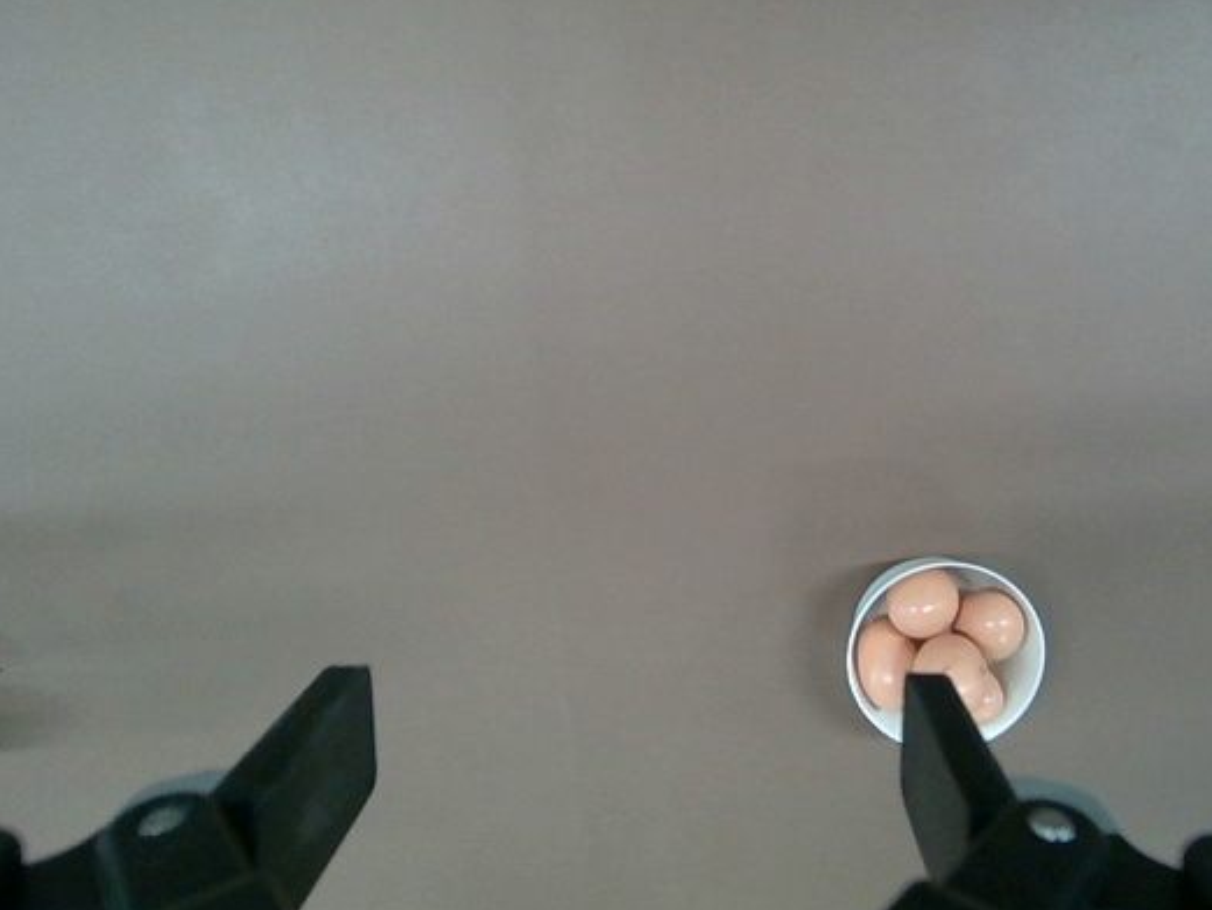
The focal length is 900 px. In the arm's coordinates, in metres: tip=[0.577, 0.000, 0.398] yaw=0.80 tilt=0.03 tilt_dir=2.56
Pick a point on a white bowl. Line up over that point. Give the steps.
White bowl: at (1017, 673)
Going straight down, the gripper lands at: (686, 405)
Offset right in the image ≈ 0.197 m
Offset up in the image ≈ -0.160 m
Image right, in the arm's axes = (cos(yaw), sin(yaw)) = (cos(0.80), sin(0.80)) = (0.697, 0.717)
Image up, in the arm's axes = (-sin(yaw), cos(yaw)) = (-0.717, 0.697)
Move = offset right × image right + offset up × image up = 0.197 × (0.697, 0.717) + (-0.160) × (-0.717, 0.697) = (0.252, 0.030) m
New position = tip + move = (0.577, 0.000) + (0.252, 0.030) = (0.829, 0.030) m
Distance to move = √(0.252² + 0.030²) = 0.254 m
Already lined up (within 0.02 m)? 0.254 ≥ 0.02, so no
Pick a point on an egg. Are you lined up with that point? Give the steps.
Egg: at (924, 599)
Going straight down, the gripper lands at: (686, 405)
Offset right in the image ≈ 0.137 m
Offset up in the image ≈ -0.108 m
Image right, in the arm's axes = (cos(yaw), sin(yaw)) = (cos(0.80), sin(0.80)) = (0.697, 0.717)
Image up, in the arm's axes = (-sin(yaw), cos(yaw)) = (-0.717, 0.697)
Move = offset right × image right + offset up × image up = 0.137 × (0.697, 0.717) + (-0.108) × (-0.717, 0.697) = (0.173, 0.023) m
New position = tip + move = (0.577, 0.000) + (0.173, 0.023) = (0.750, 0.023) m
Distance to move = √(0.173² + 0.023²) = 0.175 m
Lined up (within 0.02 m)? 0.175 ≥ 0.02, so no
